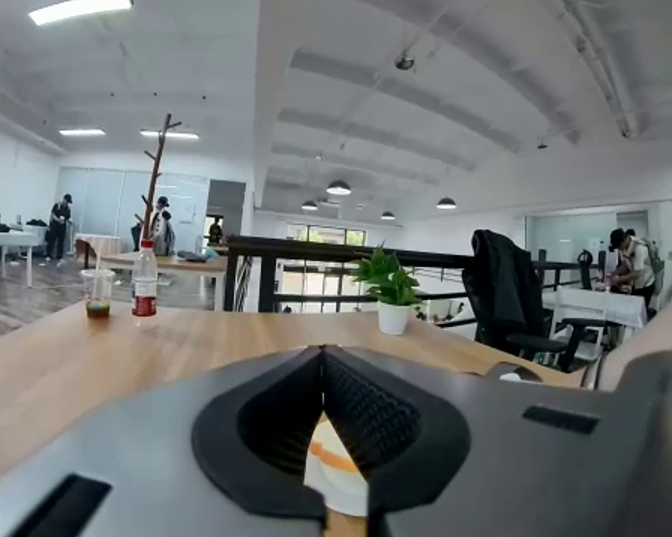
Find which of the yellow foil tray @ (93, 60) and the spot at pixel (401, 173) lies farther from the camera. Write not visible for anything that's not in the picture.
not visible
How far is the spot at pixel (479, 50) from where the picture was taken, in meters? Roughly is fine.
around 1.8 metres
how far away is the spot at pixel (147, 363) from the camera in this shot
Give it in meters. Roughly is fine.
around 0.4 metres
